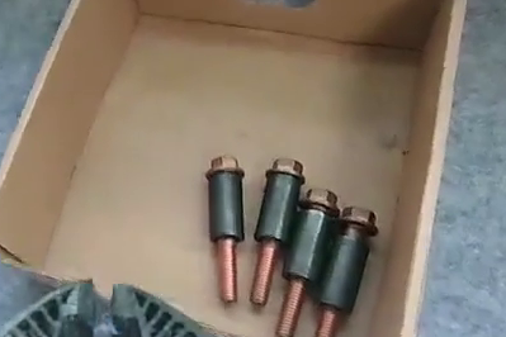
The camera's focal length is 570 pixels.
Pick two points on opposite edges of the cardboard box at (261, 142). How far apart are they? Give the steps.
Real size ≈ 19.9 cm
Edges: (25, 107), (440, 169)
Apparent size = √((440 - 25)² + (169 - 107)²) = 420 px
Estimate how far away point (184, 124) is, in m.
0.348
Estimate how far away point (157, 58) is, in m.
0.372
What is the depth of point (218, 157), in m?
0.316
